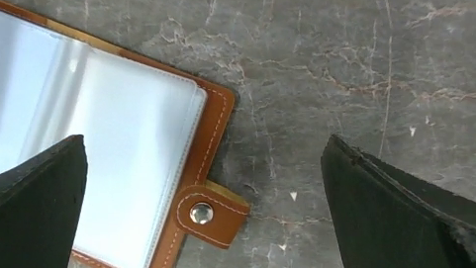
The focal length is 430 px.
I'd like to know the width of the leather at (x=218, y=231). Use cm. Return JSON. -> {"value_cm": 3.0}
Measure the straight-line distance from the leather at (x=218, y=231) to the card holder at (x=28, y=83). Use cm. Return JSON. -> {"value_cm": 11.4}
